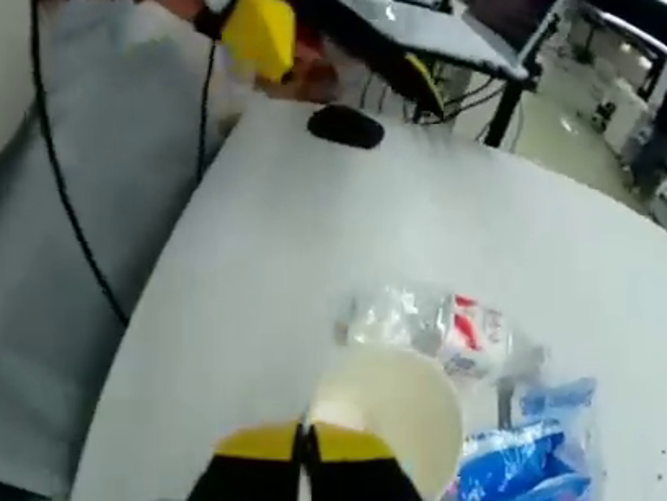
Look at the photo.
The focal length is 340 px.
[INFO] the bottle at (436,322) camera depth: 230 mm.
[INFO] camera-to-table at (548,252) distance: 375 mm.
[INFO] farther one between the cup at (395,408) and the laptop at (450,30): The laptop.
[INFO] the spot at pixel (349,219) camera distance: 348 mm.
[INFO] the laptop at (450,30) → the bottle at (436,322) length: 522 mm.
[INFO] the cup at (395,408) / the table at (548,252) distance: 350 mm.
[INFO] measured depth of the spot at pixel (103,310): 265 mm.
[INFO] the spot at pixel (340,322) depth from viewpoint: 273 mm.
